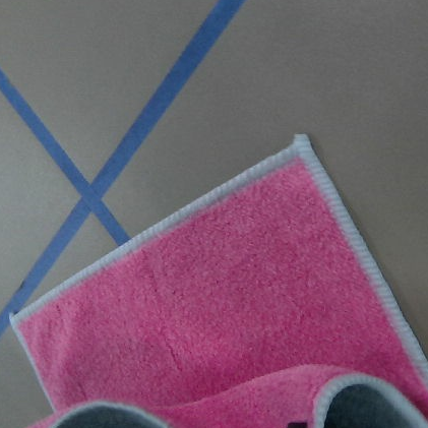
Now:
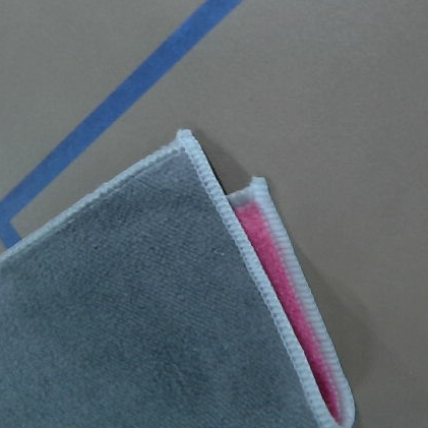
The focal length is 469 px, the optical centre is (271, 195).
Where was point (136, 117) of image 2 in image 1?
[189, 94]
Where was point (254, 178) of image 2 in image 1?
[296, 135]
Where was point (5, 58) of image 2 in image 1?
[80, 58]
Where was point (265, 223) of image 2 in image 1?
[312, 177]
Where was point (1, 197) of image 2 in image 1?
[92, 179]
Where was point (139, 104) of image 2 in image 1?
[191, 81]
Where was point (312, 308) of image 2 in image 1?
[364, 255]
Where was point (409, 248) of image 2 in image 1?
out of view
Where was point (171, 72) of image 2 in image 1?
[214, 47]
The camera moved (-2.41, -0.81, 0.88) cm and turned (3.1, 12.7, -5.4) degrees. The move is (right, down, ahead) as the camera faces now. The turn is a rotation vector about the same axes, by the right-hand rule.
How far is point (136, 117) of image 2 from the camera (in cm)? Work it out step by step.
Same point in image 1: (189, 94)
Lens distortion: small
Without the rotation = (189, 94) rotated by (-3.1, -12.7, 5.4) degrees = (87, 102)
Parallax in x = 87 - 136 = -49 px
Pixels from centre = 87 - 271 = -184 px
Depth = (focal length · move right - pixels from centre · move ahead) / parallax = (469 · (-2.41) - (-184) · 0.88) / (-49) = (-1130.29 - (-161.92)) / (-49) = -968.37 / (-49) = 19.8 cm
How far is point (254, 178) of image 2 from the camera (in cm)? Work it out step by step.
Same point in image 1: (296, 135)
Lens distortion: small
Without the rotation = (296, 135) rotated by (-3.1, -12.7, 5.4) degrees = (196, 158)
Parallax in x = 196 - 254 = -58 px
Pixels from centre = 196 - 271 = -75 px
Depth = (focal length · move right - pixels from centre · move ahead) / parallax = (469 · (-2.41) - (-75) · 0.88) / (-58) = (-1130.29 - (-66)) / (-58) = -1064.29 / (-58) = 18.3 cm
